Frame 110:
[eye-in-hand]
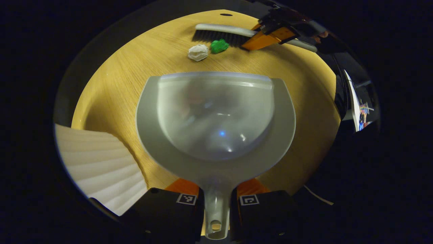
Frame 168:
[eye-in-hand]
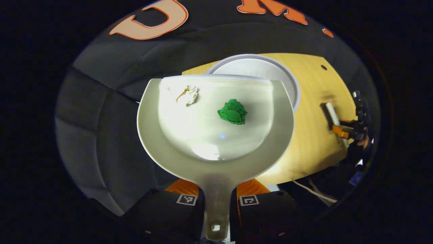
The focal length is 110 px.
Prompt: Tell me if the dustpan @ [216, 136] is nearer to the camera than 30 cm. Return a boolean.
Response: True

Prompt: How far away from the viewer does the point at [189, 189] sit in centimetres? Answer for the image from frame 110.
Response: 8.1

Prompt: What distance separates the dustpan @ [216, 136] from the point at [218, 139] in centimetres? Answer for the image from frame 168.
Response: 0.6

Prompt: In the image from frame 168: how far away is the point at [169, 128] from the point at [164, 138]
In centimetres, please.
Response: 1.8

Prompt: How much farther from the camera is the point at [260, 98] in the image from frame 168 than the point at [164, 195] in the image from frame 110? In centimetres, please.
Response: 9.9

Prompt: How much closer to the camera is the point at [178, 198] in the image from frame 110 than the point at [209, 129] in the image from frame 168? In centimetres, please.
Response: 9.0

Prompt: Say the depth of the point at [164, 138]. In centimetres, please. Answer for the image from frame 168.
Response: 14.1

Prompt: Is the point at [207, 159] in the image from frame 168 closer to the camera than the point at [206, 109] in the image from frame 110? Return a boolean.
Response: True

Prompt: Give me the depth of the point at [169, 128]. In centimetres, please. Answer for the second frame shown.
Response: 15.0

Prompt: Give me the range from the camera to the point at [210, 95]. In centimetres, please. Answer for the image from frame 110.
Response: 15.8

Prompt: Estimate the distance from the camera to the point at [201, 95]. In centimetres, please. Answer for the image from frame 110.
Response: 15.8

